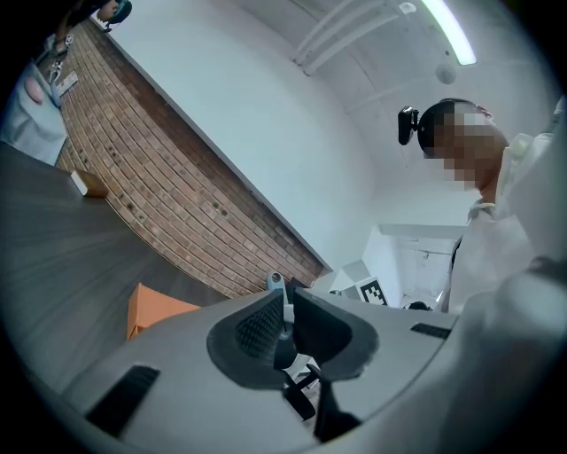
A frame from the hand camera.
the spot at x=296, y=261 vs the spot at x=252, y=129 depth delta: 0.406m
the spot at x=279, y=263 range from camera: 1.053m
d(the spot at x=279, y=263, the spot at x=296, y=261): 0.170m
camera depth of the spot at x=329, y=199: 1.139m
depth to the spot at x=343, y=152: 1.269m
